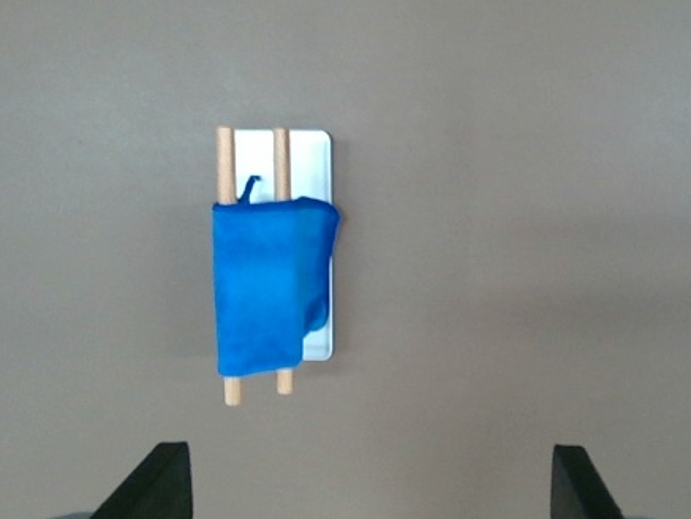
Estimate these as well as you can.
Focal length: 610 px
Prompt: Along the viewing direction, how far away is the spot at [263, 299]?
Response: 536 mm.

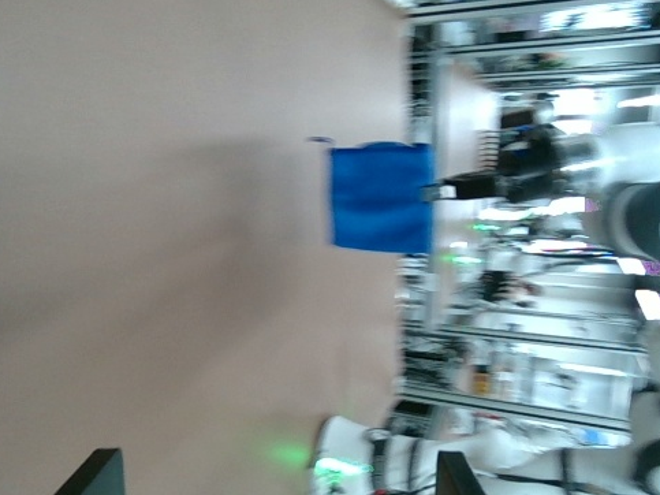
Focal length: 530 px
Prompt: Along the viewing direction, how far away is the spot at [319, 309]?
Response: 1050 mm.

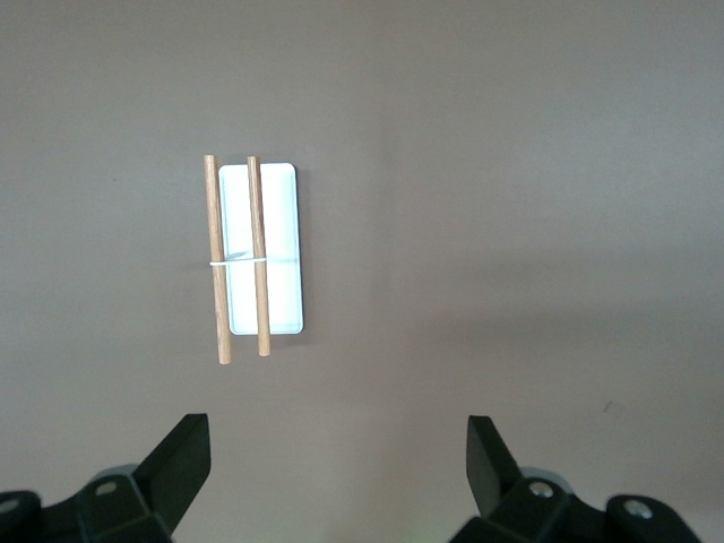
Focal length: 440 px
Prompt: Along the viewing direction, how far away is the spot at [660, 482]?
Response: 658 mm.

